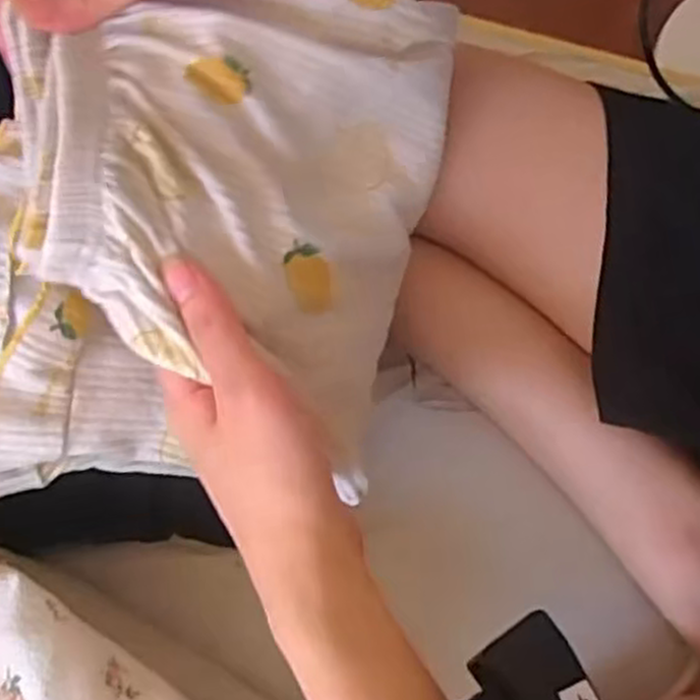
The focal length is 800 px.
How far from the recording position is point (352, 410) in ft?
1.137

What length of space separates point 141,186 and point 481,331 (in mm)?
208

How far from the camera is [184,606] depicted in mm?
430

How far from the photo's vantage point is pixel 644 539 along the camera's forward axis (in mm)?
437

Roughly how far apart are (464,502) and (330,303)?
178 mm

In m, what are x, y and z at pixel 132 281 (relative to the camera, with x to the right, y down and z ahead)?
(-0.080, -0.025, 0.290)

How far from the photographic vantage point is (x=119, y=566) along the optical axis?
1.423ft

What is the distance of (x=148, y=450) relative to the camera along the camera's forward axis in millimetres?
366

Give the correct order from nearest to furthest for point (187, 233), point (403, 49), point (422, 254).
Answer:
point (187, 233) < point (403, 49) < point (422, 254)

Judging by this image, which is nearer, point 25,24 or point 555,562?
point 25,24

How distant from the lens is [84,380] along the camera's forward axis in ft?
1.154

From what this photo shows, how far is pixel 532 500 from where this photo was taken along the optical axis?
469 mm

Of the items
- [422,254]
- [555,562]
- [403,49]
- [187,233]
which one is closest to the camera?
[187,233]

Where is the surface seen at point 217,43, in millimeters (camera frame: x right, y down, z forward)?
(-53, -123, 312)

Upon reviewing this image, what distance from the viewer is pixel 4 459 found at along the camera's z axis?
13.34 inches

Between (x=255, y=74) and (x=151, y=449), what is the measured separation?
0.172 metres

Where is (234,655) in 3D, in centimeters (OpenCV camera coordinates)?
(-5.9, 15.5, 41.6)

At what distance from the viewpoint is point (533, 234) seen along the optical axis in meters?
0.425

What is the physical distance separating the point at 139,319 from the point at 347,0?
0.165 m

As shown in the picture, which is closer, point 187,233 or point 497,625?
point 187,233

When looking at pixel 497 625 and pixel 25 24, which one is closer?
pixel 25 24

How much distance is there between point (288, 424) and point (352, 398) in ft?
0.247

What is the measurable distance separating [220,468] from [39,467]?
0.397ft
